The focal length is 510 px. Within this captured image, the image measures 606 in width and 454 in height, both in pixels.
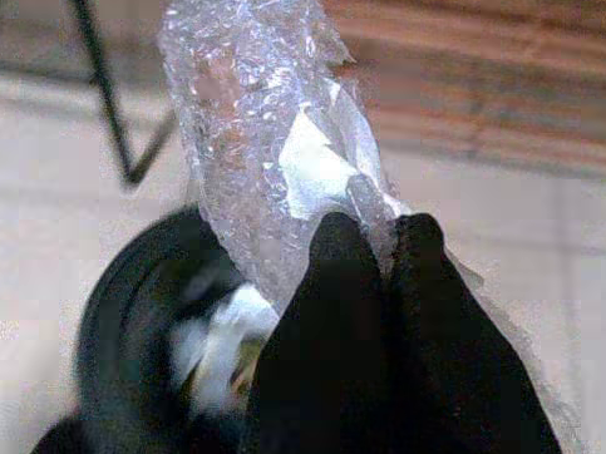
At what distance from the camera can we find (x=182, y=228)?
18.45 inches

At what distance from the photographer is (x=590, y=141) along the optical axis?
2.406 feet

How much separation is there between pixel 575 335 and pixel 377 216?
697 mm

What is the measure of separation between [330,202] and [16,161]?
78.2 cm

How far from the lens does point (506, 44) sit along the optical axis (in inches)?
19.75

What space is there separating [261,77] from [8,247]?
0.72 m

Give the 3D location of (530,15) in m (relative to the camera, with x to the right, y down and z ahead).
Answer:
(0.260, -0.242, 0.545)

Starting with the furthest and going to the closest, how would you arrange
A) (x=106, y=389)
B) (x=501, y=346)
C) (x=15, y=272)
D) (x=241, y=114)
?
(x=15, y=272) > (x=106, y=389) > (x=241, y=114) > (x=501, y=346)

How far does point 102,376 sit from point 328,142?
421 mm

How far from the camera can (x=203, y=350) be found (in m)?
0.62

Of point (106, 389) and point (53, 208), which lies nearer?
point (106, 389)

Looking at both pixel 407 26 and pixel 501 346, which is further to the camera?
pixel 407 26

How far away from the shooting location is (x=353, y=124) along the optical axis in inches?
4.47

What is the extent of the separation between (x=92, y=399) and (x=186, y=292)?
0.18 meters

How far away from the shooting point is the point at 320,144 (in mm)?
105

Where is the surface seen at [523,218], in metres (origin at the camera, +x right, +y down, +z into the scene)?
(0.324, -0.011, 0.719)

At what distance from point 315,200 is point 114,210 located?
67.7 cm

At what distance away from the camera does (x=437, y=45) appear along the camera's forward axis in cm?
50.5

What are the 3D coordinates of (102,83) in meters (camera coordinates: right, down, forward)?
(-0.231, -0.166, 0.589)

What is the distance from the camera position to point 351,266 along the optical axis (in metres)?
0.07

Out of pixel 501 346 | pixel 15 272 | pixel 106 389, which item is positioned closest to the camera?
pixel 501 346

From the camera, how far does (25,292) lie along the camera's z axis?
0.69m

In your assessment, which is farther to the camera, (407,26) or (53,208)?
(53,208)
